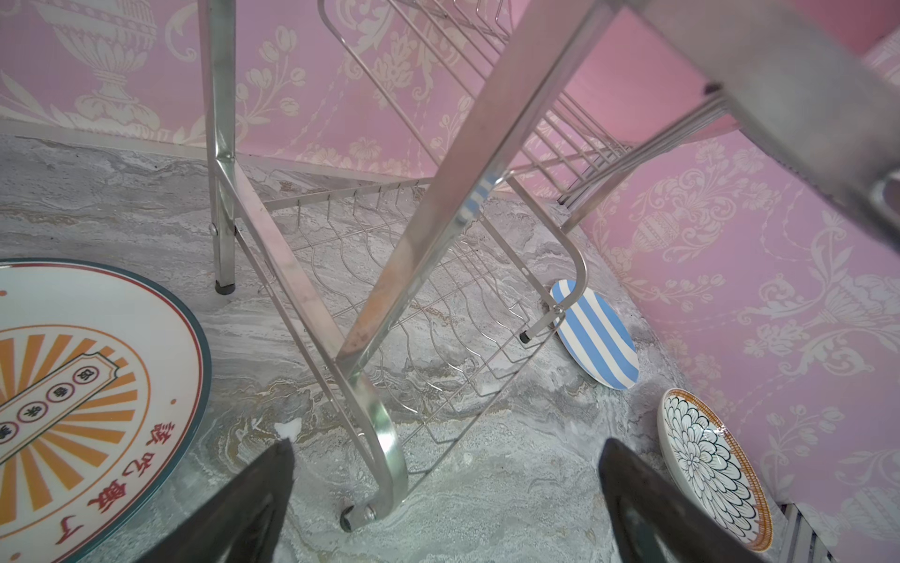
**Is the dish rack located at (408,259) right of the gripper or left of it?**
The dish rack located at (408,259)? left.

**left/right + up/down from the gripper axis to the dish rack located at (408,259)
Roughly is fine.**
The sideways and vertical offset from the gripper's axis to the dish rack located at (408,259) is 0.01 m to the left and 0.05 m up.

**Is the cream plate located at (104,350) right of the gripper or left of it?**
The cream plate located at (104,350)? left.

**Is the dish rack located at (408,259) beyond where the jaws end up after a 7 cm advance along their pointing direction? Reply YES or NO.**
NO

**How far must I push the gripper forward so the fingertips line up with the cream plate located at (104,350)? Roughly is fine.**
0.12 m.

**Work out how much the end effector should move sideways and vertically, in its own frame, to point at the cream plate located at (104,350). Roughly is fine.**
You'd move 0.26 m to the left and 0.06 m down.

